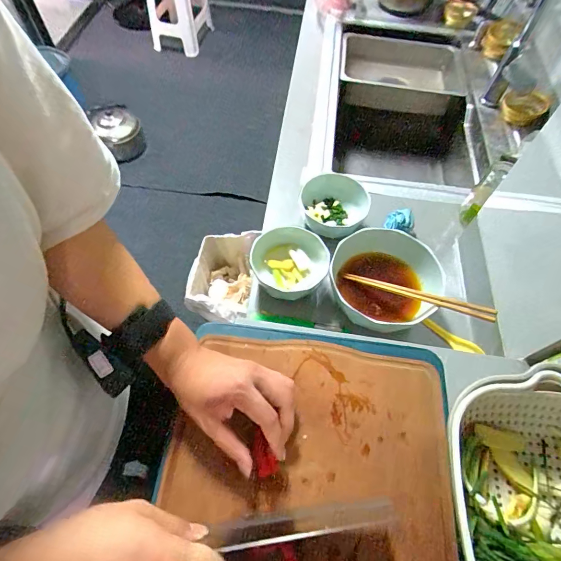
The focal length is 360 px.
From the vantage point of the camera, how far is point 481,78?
1028mm

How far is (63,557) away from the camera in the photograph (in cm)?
22.7

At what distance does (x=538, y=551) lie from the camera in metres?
0.34

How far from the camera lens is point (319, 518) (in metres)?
0.36

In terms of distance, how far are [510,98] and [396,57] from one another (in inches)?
14.24

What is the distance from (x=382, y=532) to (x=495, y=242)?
69.0 centimetres

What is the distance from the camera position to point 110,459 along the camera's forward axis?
0.40 meters

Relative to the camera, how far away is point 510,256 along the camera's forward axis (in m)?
0.83

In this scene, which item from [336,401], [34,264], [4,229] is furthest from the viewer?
[336,401]

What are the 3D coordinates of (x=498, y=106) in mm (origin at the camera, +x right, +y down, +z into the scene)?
(528, -421, 884)

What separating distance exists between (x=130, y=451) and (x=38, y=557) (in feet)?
0.46

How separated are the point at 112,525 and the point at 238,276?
0.55 meters

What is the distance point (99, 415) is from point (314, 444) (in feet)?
0.75

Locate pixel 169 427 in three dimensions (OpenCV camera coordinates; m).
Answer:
(-0.113, 0.149, 0.369)

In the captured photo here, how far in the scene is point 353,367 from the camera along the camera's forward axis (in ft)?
1.41

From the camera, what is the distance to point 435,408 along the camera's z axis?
411 millimetres

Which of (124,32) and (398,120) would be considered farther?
(124,32)

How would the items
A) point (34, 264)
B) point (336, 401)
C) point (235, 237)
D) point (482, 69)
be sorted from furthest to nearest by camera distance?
point (482, 69) > point (235, 237) > point (336, 401) > point (34, 264)

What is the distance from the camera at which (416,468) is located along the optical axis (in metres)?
0.39

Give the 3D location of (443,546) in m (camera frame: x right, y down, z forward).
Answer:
(0.156, 0.255, 0.349)

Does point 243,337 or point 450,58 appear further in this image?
point 450,58

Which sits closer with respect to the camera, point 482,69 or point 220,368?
point 220,368

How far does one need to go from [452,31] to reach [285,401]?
1.17 metres
